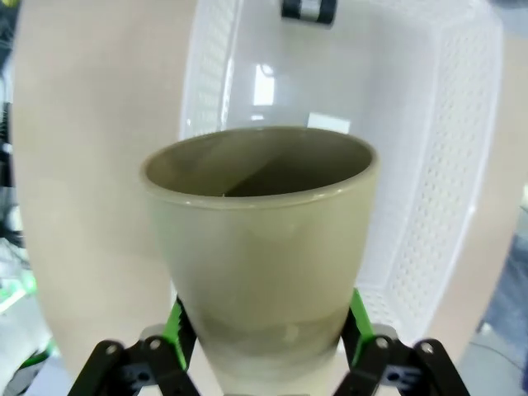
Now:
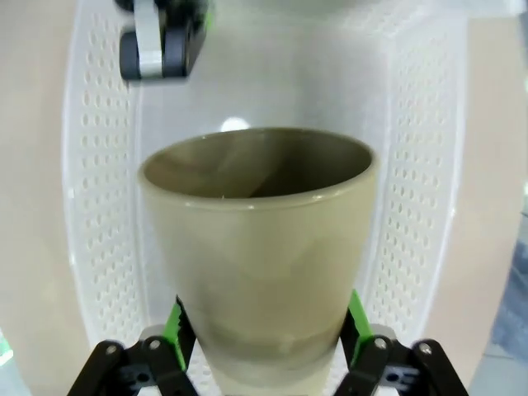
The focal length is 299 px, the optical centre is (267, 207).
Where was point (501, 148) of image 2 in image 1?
[512, 139]
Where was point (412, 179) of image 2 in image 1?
[449, 151]
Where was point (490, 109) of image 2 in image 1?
[506, 107]
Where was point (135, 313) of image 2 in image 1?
hidden
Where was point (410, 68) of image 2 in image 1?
[453, 67]
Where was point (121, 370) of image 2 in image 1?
on the gripper
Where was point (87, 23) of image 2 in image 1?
out of view
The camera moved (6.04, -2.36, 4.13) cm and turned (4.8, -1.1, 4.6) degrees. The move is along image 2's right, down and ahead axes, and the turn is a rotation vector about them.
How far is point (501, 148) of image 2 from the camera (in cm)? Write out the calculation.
In image 1: (512, 139)
Lens distortion: too large to triangulate
Depth by eye ≈ 19.9 cm
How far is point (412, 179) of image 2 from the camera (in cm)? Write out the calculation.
In image 1: (449, 151)
Lens distortion: too large to triangulate
Depth by eye ≈ 17.6 cm
